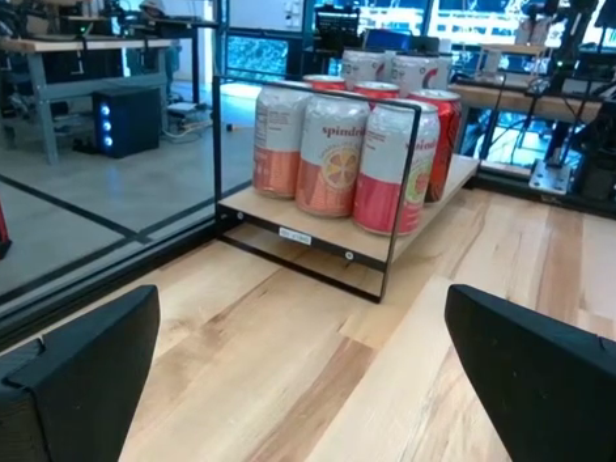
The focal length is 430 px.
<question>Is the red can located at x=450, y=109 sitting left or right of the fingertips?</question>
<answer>right</answer>
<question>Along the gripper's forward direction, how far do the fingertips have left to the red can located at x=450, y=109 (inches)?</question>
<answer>about 13.4 inches</answer>
